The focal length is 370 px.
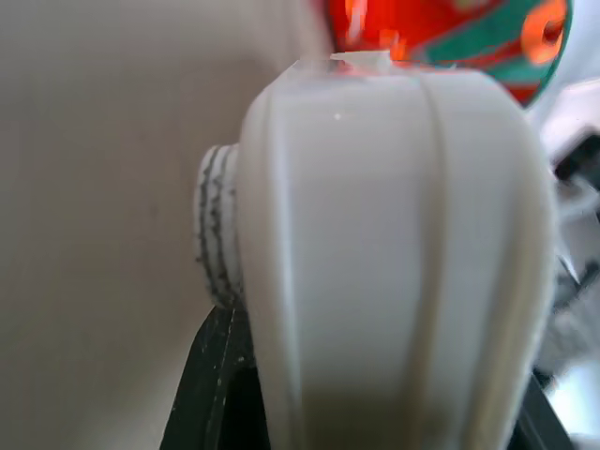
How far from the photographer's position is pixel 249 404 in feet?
0.20

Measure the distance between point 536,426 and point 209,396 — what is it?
0.05 meters

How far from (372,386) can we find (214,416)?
24 mm

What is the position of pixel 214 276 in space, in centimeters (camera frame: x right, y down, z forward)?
(-1.4, 0.8, 5.9)

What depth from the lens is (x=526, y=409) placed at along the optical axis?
5.8 centimetres

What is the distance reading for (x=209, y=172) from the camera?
0.06 meters

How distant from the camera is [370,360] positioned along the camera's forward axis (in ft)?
0.18

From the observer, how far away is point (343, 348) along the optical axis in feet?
0.18

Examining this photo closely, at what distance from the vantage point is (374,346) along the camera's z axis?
5.4cm

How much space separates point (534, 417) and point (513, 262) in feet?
0.09

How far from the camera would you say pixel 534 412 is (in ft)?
0.19

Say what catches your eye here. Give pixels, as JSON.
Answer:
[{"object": "white box", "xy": [395, 262]}]

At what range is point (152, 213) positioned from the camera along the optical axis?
11.0 cm

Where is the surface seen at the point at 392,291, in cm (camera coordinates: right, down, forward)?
(1.3, 0.9, 5.3)
